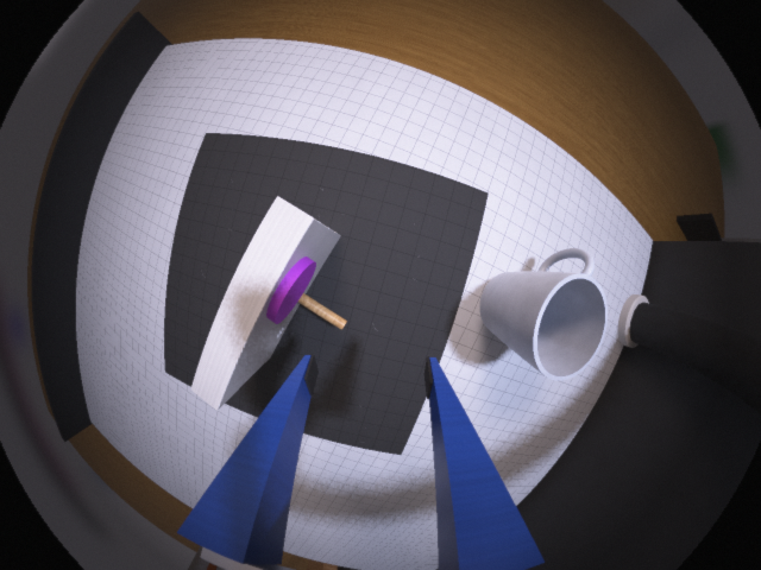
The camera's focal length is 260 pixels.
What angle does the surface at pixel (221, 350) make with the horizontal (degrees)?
0°
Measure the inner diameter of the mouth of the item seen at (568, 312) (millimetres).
80 millimetres
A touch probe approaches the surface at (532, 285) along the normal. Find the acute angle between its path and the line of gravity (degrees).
88°
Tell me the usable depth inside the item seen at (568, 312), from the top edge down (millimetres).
110 millimetres
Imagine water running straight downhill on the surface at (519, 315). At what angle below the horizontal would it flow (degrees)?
88°
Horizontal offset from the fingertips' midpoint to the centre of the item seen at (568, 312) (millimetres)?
159 millimetres
